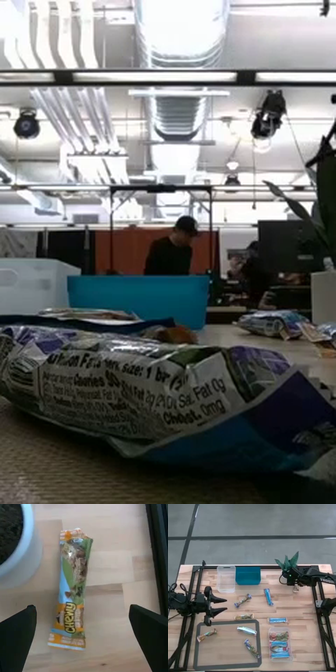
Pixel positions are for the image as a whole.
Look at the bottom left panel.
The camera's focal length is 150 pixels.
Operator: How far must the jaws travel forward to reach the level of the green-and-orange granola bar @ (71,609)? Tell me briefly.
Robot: Looks like 5.2cm.
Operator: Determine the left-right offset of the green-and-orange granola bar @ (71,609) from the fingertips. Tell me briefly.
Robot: Roughly 1.2cm to the left.
